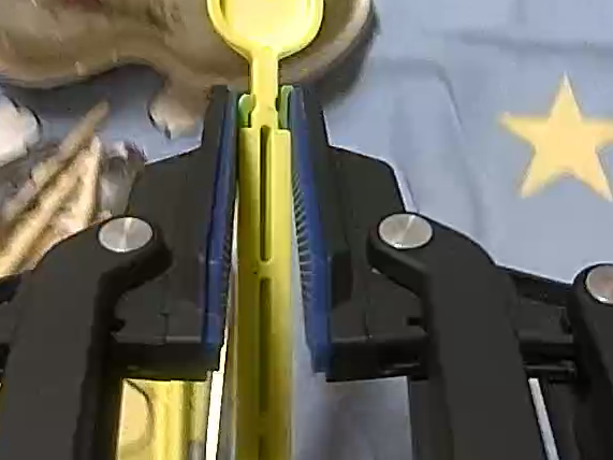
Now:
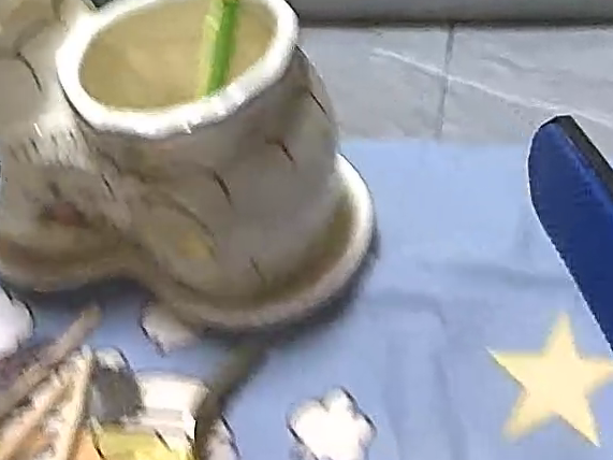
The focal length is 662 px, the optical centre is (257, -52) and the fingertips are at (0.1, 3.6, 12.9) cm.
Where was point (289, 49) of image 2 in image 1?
out of view
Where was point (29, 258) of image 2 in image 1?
[36, 58]
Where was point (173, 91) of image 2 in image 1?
out of view
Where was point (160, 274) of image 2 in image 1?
[170, 53]
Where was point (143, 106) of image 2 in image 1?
out of view
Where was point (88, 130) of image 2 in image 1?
out of view
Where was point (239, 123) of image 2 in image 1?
out of view
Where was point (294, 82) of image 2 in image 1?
out of view
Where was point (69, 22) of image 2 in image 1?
out of view
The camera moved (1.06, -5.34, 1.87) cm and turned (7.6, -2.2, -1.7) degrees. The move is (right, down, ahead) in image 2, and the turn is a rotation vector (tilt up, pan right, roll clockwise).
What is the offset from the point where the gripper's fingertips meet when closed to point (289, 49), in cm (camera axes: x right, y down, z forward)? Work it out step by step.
In image 1: out of view, so can't triangulate
Depth by eye ≈ 20.2 cm
Right of the camera = (x − centre x) × depth / focal length = (289 − 257) × 20.2 / 662 = 1.0 cm
Down from the camera = (y − centre y) × depth / focal length = (49 − (-52)) × 20.2 / 662 = 3.1 cm
Offset = (right, down, depth) − fingertips = (1.0, 3.1, 20.2) − (0.1, 3.6, 12.9) = (0.9, -0.5, 7.3) cm
Between the fingers? no
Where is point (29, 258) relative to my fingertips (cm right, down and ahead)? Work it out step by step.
In image 1: (36, 58)
Lens distortion: too large to triangulate
Depth by eye ≈ 25.5 cm
Right of the camera ≈ -10.0 cm
Down from the camera ≈ 13.6 cm
Offset = (right, down, depth) − fingertips = (-10.0, 13.6, 25.5) − (0.1, 3.6, 12.9) = (-10.1, 10.0, 12.6) cm
Between the fingers? no
